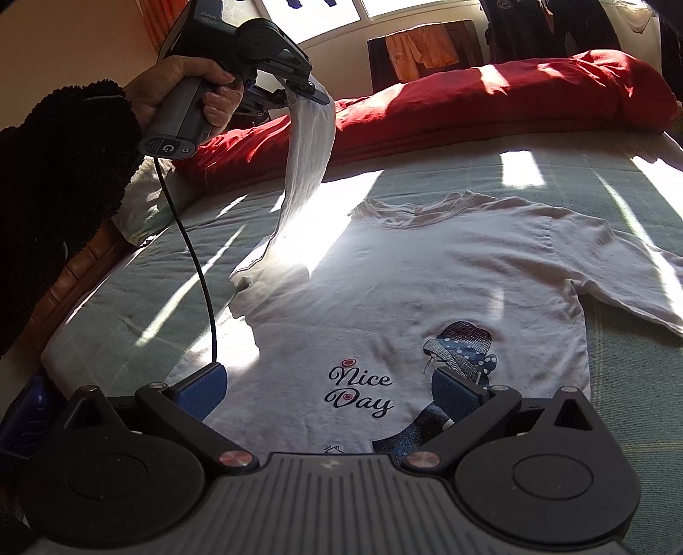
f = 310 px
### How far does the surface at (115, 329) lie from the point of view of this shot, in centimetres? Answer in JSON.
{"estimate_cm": 59.5}

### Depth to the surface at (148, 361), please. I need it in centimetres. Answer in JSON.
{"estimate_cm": 44.7}

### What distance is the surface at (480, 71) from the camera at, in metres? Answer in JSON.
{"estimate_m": 0.717}

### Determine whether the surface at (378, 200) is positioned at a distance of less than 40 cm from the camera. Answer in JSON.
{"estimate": false}

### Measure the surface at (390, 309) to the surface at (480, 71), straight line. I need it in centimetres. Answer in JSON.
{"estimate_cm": 88.7}

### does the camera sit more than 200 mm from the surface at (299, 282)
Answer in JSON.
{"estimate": true}

